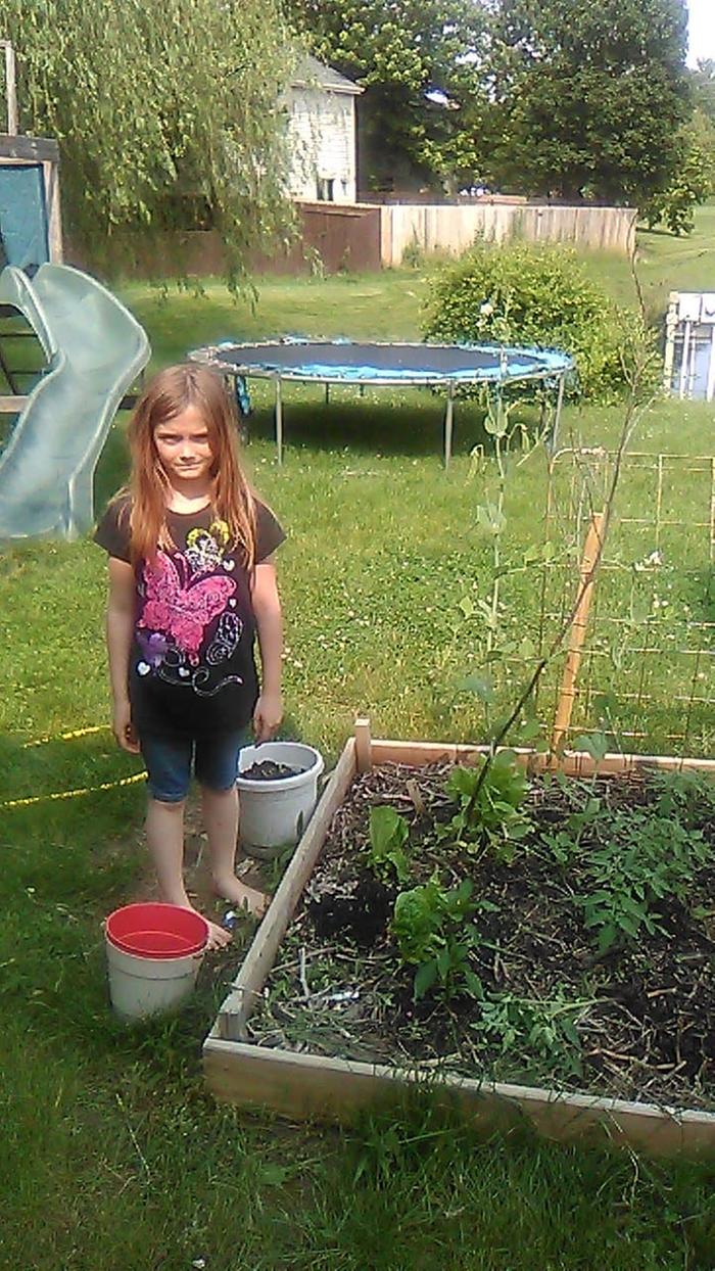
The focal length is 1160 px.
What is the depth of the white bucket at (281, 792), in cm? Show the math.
Endpoints: (277, 740), (277, 855)
Real size ≈ 31.5 cm
Size in the image = 855 − 740 = 115 px
Distance = focal length × real size / size in the image = 1160 × 31.5 / 115 = 317.7 cm
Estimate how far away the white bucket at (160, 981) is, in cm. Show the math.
Endpoints: (106, 961), (202, 961)
Real size ≈ 20.4 cm
Size in the image = 202 − 106 = 96 px
Distance = focal length × real size / size in the image = 1160 × 20.4 / 96 = 246.5 cm
